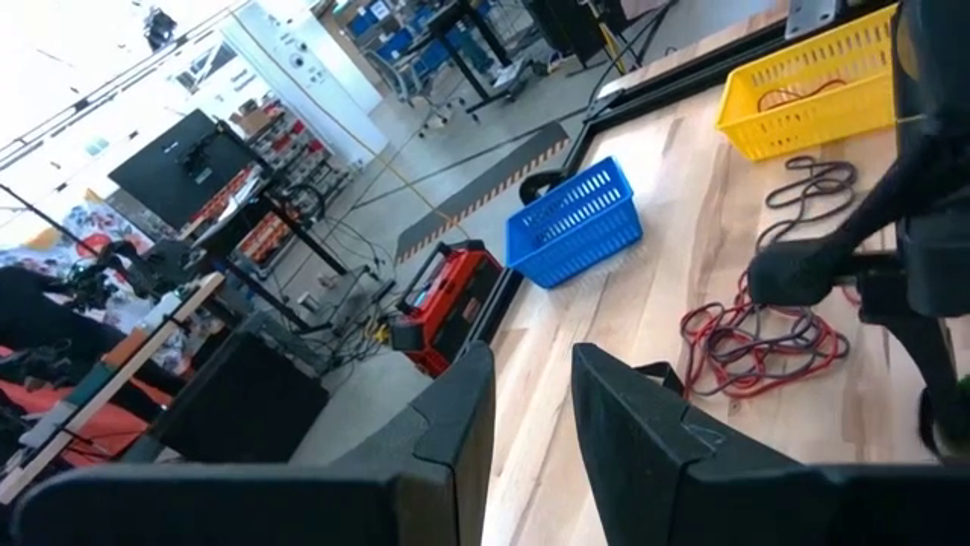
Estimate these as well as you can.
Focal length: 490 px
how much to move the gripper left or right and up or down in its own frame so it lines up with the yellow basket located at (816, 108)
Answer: 0.270m to the right and 0.049m up
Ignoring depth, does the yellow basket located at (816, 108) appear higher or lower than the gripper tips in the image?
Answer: higher
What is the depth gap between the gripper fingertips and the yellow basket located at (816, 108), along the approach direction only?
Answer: 0.348m
